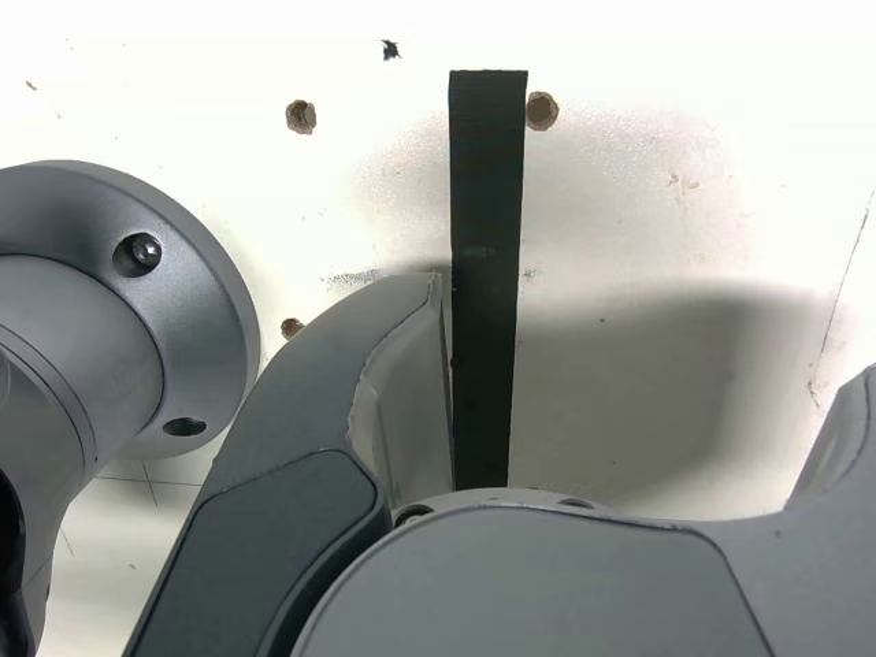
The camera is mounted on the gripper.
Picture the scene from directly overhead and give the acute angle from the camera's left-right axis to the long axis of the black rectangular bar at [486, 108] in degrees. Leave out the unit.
89
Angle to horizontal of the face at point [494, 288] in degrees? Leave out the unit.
0
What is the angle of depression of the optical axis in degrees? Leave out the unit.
62
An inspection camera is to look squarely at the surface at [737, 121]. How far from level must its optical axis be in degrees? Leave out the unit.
90
